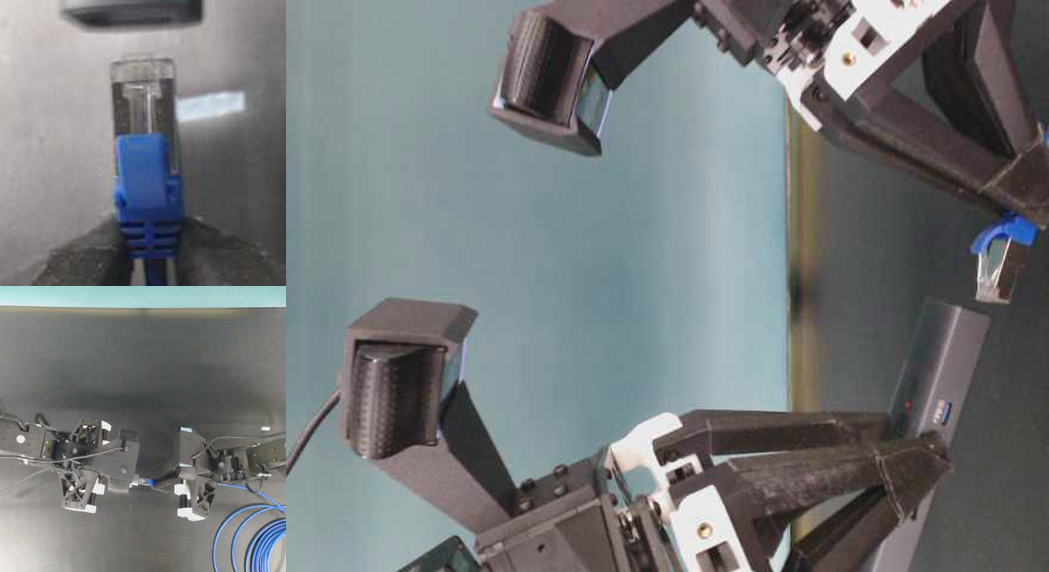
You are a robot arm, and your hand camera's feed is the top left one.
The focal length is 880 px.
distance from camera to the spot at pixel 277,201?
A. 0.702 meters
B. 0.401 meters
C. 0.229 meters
C
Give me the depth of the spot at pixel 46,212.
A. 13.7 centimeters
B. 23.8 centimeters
B
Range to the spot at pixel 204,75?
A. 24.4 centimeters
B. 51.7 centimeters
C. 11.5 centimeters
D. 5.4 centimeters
A
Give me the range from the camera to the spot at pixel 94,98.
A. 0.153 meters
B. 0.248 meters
B
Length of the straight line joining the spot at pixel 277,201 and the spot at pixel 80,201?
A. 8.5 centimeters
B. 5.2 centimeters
B
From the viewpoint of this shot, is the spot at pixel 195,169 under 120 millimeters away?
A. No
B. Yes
A
